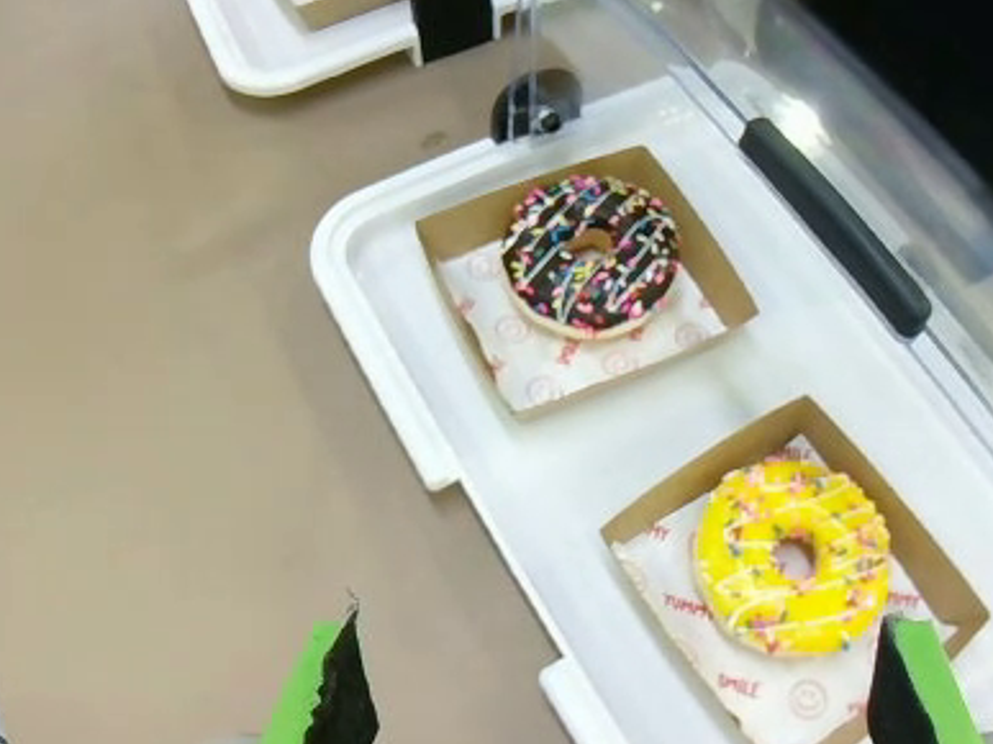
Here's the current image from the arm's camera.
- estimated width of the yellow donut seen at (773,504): 3 inches
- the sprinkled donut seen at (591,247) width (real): 4 inches
